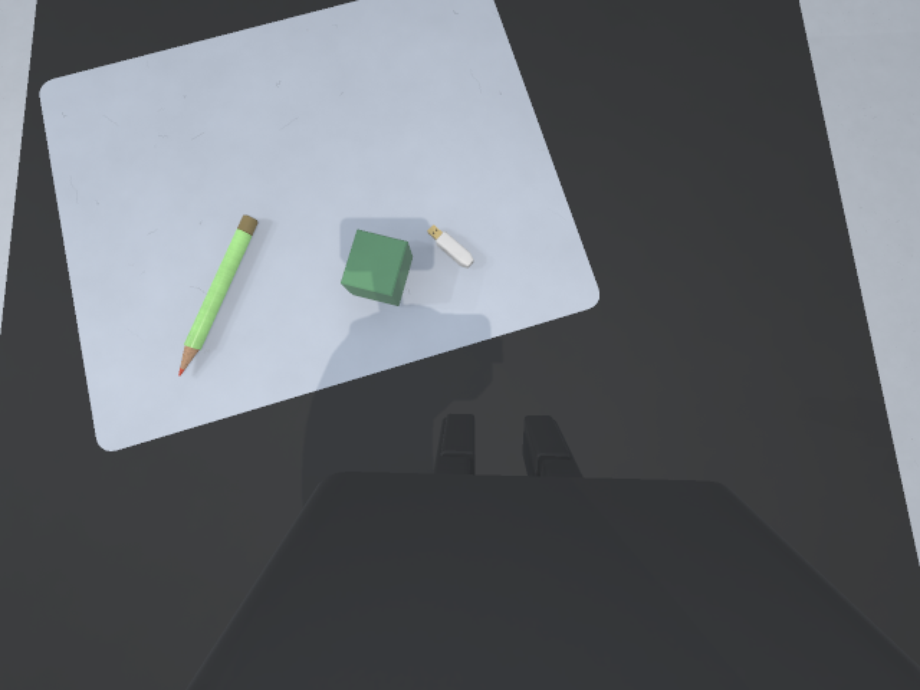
hand lined up w/ point [498, 224] to within 0.041 m? no
Along the direction of approach, how far does the marker at [217, 291] lie ahead of the tips? Measure in m. 0.193 m
How much more forward travel do the fingers need to be level with the plug at [452, 247]? Measure in m. 0.214 m
Is the gripper more to the left than the marker at [217, 291] is? no
